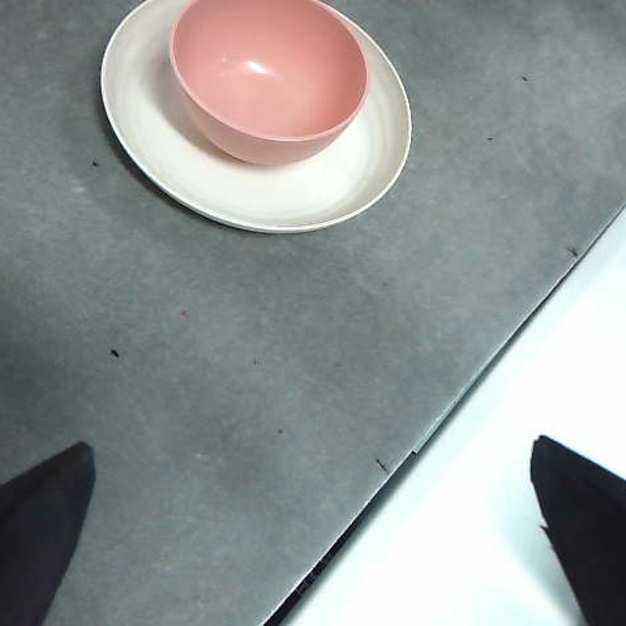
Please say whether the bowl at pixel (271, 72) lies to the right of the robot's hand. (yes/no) no
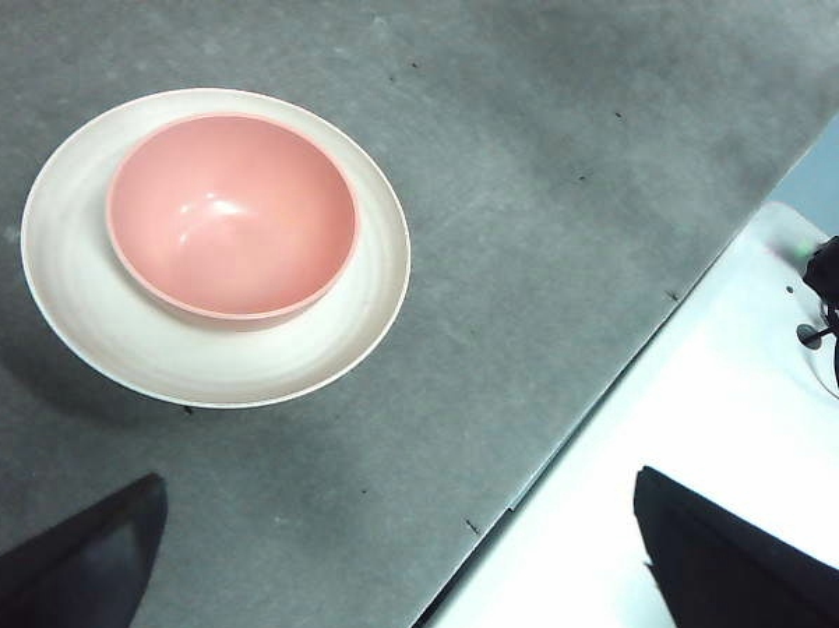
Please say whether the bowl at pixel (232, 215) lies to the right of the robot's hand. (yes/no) no
